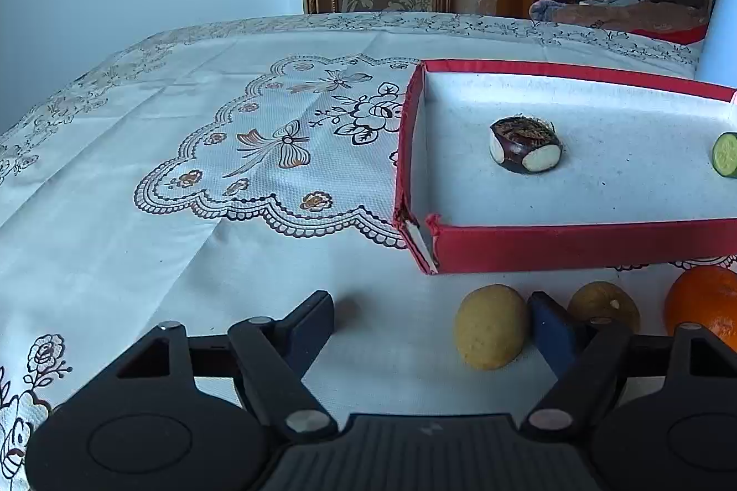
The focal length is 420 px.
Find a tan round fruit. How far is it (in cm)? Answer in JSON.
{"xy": [491, 327], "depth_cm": 13.6}
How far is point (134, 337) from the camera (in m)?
0.138
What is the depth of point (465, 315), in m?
0.141
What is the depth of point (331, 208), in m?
0.218
